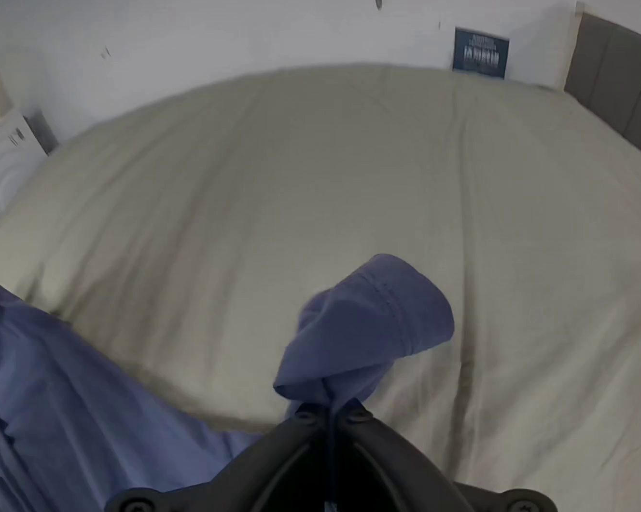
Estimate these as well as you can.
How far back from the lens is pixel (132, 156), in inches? That's 17.1 in.
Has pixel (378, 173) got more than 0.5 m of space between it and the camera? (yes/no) No.
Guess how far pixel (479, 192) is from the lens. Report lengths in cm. 24.8 cm, roughly.
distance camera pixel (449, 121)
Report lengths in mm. 351 mm or so.
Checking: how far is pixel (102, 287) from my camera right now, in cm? That's 23.9 cm.
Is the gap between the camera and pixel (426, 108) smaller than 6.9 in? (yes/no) No.
